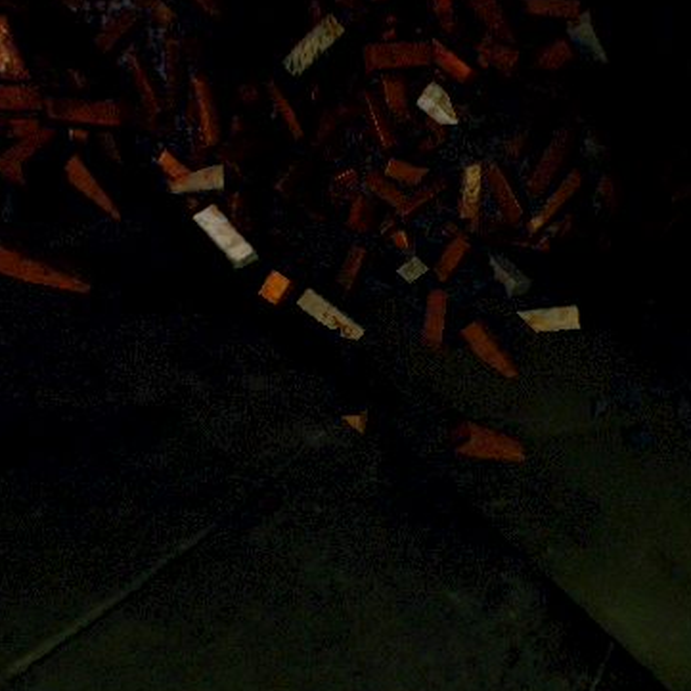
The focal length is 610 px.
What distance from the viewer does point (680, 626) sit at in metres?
2.32

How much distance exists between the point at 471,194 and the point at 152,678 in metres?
2.39

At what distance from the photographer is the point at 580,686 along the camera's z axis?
201 cm

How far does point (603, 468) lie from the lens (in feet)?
8.65

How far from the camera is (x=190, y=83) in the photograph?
267 cm

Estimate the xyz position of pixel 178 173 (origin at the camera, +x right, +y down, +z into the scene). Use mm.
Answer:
(-728, -794, 2872)

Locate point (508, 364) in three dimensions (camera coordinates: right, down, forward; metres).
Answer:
(0.77, 0.08, 2.76)

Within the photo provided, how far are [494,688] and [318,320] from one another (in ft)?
4.98

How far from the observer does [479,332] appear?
9.09ft

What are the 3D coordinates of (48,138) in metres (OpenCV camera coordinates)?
(-1.20, -0.87, 2.70)

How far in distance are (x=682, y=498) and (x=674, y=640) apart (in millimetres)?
621

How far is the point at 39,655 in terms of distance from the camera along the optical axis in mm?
1531

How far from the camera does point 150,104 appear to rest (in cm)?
279

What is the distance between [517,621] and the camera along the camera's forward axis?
208 centimetres

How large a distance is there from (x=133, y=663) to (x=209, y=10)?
2.36 m

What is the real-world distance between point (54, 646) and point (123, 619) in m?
0.17

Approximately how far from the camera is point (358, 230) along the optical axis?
308 centimetres
